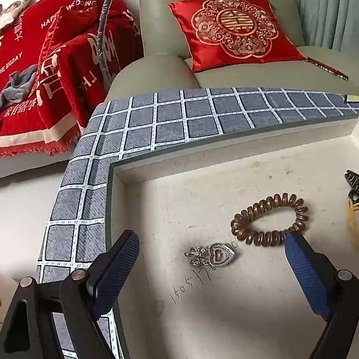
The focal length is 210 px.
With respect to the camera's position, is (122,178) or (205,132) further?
(205,132)

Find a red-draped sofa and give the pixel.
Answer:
[9, 54]

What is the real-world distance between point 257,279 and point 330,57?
2.798 feet

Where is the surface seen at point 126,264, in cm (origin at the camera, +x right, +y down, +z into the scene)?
(-2.8, 4.3, 9.6)

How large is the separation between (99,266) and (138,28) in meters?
1.32

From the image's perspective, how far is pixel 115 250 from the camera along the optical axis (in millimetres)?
92

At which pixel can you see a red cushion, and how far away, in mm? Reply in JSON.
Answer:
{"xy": [236, 32], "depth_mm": 537}

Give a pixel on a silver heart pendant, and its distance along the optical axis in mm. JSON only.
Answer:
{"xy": [214, 254], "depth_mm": 140}

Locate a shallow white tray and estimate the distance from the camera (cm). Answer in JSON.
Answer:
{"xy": [243, 145], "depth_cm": 18.4}

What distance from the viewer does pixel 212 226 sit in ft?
0.52

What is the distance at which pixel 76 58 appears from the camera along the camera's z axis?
515mm

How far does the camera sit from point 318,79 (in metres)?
0.44

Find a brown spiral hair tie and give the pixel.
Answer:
(271, 239)

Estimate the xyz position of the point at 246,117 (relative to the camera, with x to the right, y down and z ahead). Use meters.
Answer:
(0.083, -0.080, 0.242)

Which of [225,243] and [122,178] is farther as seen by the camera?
[122,178]

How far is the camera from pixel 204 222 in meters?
0.16

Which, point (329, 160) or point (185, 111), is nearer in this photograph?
point (329, 160)

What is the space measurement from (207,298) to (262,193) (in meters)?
0.10

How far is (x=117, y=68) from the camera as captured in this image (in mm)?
862

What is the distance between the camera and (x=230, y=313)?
11.5 cm

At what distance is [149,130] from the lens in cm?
25.1

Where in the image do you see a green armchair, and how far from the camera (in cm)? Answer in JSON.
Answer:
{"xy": [243, 75], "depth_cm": 51.2}

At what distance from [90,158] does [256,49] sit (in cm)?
62.0
